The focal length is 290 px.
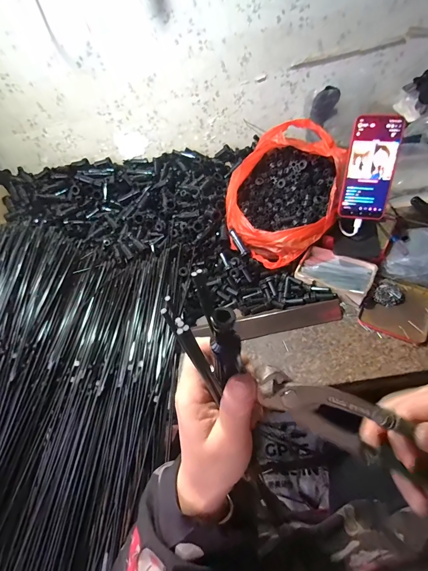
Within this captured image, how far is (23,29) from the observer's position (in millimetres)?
601

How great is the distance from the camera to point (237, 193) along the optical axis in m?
0.64

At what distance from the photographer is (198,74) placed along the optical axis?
693mm

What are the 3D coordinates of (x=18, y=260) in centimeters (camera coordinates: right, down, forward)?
(-36.6, -4.7, 55.4)

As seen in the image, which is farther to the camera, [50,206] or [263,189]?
[50,206]

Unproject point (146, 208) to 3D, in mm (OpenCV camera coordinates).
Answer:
(-170, -195, 746)

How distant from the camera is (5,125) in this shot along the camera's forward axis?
740 mm

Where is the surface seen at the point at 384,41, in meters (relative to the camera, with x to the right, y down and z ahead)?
(0.387, -0.555, 0.670)

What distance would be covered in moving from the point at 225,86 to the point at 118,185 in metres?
0.36

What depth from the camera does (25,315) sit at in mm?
517

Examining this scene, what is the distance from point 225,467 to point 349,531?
0.29m

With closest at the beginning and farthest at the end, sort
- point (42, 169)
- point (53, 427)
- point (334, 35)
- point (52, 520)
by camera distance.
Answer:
point (52, 520) < point (53, 427) < point (334, 35) < point (42, 169)

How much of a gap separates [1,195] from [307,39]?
0.84 meters

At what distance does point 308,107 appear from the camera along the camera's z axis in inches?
27.02

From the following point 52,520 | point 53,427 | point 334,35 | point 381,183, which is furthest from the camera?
point 334,35

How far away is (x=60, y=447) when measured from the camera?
43.2cm

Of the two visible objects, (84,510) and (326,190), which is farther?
(326,190)

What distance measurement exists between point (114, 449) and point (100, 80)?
76.3cm

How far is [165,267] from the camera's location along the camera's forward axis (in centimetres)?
59.8

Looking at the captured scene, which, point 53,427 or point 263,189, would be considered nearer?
point 53,427

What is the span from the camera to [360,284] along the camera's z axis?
0.53 metres

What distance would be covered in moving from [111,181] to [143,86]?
0.24m

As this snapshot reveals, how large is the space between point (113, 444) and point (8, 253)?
399 mm
